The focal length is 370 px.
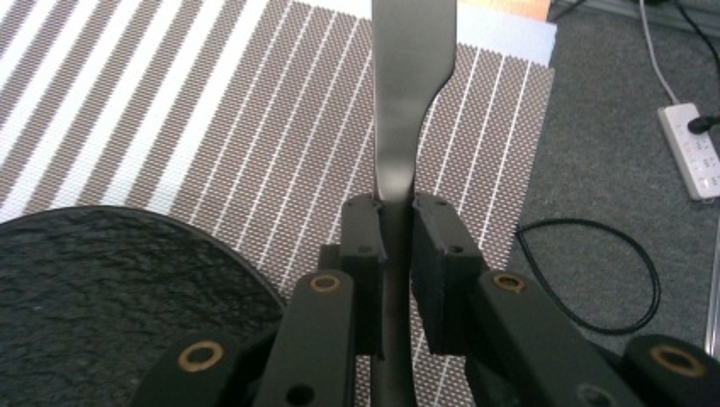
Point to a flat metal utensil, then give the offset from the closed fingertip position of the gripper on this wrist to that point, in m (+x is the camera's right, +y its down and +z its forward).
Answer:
(411, 87), offset (0.005, -0.036, -0.018)

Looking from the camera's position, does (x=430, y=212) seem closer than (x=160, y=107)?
Yes

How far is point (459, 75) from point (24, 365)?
8.86 inches

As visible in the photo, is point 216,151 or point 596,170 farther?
point 596,170

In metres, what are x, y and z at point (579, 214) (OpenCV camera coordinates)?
(0.502, 0.026, 0.836)

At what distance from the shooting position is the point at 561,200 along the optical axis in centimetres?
84.5

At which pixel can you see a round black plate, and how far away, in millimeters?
[109, 280], 148 millimeters

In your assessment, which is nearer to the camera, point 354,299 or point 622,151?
point 354,299

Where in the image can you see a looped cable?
[585, 273]

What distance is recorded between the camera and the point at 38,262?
14.8 centimetres

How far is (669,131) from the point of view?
2.869 ft

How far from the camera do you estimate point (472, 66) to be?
183mm

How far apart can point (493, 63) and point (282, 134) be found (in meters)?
0.110

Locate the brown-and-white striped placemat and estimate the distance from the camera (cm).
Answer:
(211,111), 18.3 cm

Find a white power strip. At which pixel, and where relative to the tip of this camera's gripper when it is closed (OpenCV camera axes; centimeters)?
(691, 153), offset (77.1, -12.3, 74.7)

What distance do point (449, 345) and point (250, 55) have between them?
172mm

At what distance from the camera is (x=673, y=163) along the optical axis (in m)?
0.863

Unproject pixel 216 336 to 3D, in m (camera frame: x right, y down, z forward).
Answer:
(-0.024, 0.022, 0.061)

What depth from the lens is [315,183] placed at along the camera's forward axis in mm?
172

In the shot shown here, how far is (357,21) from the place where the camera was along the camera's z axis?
193mm

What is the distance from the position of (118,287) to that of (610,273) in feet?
3.051

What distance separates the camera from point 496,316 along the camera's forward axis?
61 millimetres
